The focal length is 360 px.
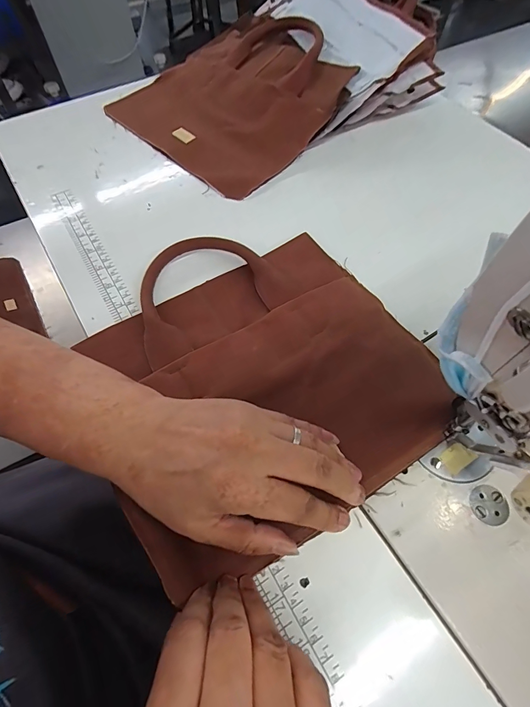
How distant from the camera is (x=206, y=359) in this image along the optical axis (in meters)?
0.282

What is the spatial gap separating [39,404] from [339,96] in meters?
0.435

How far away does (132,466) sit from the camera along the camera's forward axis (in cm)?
20.5

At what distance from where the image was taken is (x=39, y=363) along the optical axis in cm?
22.7

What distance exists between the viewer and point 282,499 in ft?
0.646

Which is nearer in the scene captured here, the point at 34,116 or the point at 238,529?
the point at 238,529

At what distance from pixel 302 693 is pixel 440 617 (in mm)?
101

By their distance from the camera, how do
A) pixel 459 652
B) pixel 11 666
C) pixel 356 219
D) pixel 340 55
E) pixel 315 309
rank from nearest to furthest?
pixel 11 666 → pixel 459 652 → pixel 315 309 → pixel 356 219 → pixel 340 55

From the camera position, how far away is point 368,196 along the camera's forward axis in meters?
0.386

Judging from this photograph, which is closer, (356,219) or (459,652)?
(459,652)

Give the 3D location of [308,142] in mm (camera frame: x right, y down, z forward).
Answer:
(50, -240, 413)

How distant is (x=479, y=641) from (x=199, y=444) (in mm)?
195

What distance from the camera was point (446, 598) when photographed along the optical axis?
218mm

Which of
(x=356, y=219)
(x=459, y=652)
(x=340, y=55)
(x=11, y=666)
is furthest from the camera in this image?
(x=340, y=55)

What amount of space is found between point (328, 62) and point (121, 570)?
583 millimetres

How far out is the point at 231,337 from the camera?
0.963 feet

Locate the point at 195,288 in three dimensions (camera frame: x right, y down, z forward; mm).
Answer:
(-63, -58, 326)

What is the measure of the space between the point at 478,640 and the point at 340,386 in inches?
6.57

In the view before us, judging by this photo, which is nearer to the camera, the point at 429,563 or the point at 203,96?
the point at 429,563

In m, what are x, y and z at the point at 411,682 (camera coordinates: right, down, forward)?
(0.079, 0.178, 0.198)

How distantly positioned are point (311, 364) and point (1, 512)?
1.030 ft

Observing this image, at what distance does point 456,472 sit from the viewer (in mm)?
251

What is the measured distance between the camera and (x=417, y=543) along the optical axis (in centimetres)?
23.1
